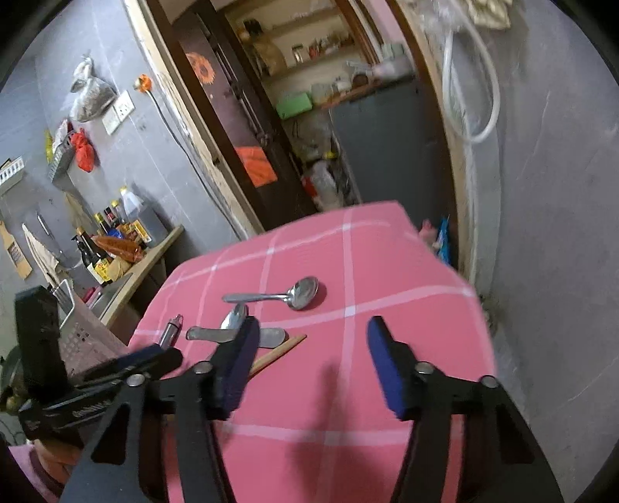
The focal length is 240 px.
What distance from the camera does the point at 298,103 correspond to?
140.5 centimetres

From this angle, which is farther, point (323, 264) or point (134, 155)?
point (134, 155)

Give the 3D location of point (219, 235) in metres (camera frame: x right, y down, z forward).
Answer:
(-0.314, -0.086, 0.774)

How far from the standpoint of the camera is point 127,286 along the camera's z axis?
534 mm

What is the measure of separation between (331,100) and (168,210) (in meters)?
0.85

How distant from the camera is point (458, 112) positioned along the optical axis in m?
0.43

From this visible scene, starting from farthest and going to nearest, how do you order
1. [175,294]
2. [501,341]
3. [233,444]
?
[501,341]
[175,294]
[233,444]

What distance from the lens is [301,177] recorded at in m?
1.51

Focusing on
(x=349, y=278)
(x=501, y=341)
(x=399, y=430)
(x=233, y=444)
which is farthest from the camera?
(x=501, y=341)

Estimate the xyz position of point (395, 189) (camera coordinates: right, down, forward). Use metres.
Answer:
(0.374, -0.315, 0.969)

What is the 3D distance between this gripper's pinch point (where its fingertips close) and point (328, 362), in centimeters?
4.5

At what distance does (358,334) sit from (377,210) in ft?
0.54

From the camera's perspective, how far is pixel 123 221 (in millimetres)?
721

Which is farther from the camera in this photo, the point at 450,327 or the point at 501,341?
the point at 501,341

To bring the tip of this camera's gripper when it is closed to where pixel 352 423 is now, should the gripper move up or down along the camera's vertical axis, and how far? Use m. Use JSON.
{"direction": "down", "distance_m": 0.055}

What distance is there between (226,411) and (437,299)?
0.489 feet

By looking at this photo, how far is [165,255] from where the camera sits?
835 mm

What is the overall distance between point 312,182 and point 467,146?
1106 millimetres

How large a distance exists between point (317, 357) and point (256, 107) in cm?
145.9

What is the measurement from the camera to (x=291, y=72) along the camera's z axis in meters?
1.42

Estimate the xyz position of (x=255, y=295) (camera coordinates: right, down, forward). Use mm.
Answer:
(-60, 37, 249)

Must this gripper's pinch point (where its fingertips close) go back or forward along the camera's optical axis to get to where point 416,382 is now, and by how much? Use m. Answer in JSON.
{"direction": "back", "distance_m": 0.057}

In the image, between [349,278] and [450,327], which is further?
[349,278]

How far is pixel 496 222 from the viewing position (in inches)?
23.86

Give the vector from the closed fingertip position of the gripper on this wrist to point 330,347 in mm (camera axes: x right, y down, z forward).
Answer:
(13, 27, 37)

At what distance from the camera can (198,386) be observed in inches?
2.56

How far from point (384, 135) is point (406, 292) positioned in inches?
34.41
